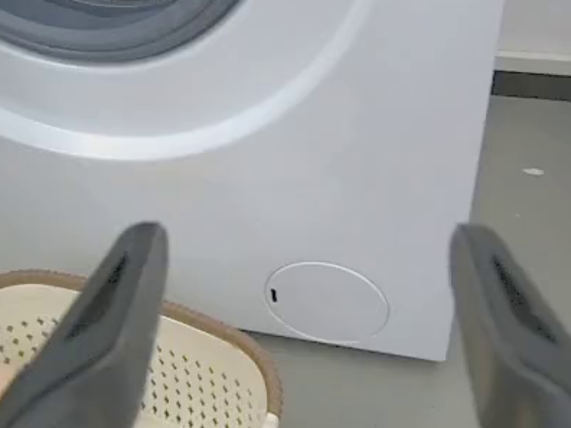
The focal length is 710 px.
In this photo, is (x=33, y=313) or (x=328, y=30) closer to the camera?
(x=328, y=30)

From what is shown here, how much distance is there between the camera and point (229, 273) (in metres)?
0.645

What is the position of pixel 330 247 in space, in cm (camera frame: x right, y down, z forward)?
(3.7, 2.6, 59.0)

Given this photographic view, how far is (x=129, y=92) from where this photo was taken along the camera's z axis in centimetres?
55.5

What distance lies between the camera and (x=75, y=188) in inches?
24.40

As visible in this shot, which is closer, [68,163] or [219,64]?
[219,64]

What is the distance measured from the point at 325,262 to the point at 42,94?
0.892 feet

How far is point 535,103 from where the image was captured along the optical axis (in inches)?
40.26

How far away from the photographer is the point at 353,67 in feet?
1.542

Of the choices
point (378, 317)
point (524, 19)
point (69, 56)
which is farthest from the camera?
point (524, 19)

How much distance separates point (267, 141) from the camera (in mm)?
530

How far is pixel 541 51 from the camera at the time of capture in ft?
3.176

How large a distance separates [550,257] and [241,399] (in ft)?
1.346

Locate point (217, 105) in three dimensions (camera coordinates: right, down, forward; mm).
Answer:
(-52, -84, 540)

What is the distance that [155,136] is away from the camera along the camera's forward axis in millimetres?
575

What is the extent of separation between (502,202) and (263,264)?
38.1 centimetres

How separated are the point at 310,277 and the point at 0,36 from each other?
1.051 feet

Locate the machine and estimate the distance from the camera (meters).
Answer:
[182,166], 0.568 meters
